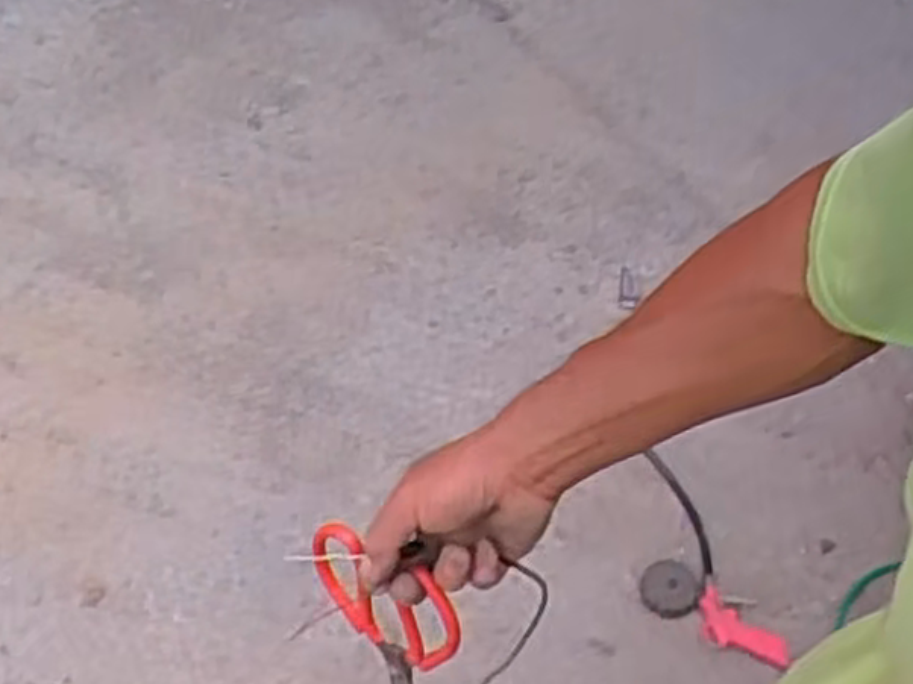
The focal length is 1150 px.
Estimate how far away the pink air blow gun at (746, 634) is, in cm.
151.5
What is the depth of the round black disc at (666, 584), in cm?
153.8
